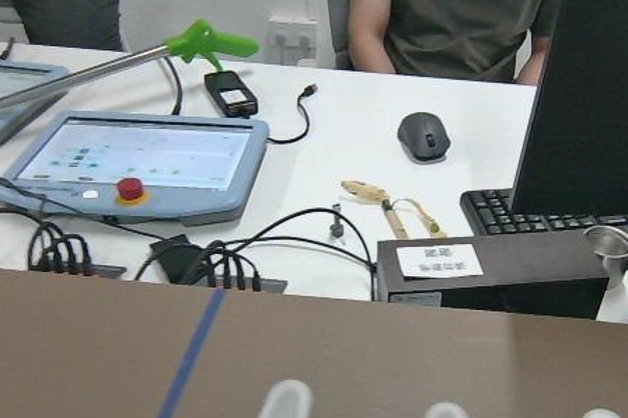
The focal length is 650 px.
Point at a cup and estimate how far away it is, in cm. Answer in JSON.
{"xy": [611, 243], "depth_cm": 73.8}
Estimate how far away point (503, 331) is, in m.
0.533
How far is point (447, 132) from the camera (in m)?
0.999
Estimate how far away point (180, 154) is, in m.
0.848
